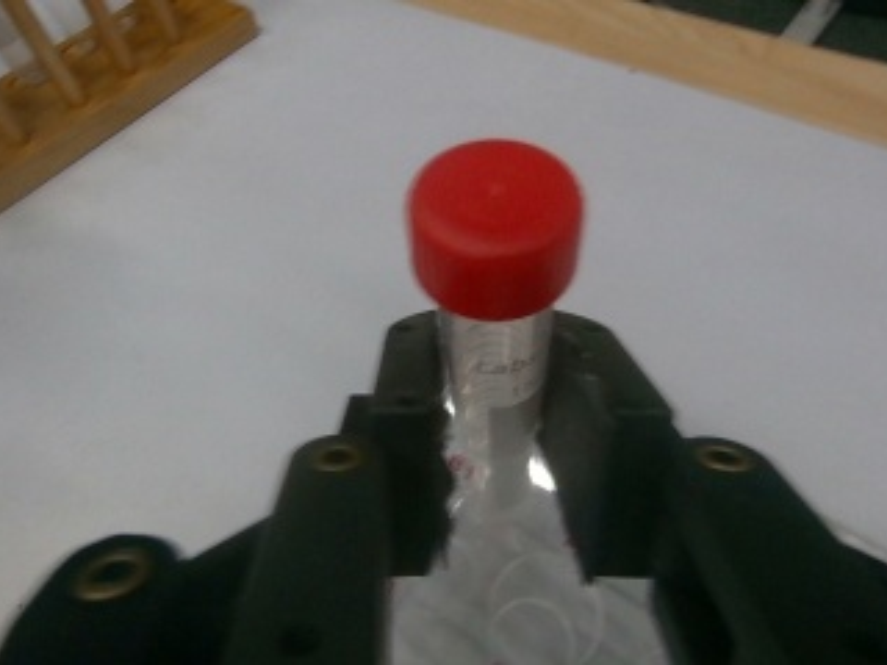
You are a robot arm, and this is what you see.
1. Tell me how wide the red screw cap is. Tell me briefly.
The breadth of the red screw cap is about 1.5 cm.
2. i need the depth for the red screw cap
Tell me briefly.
Along the camera's viewing axis, the red screw cap is 5.6 cm out.
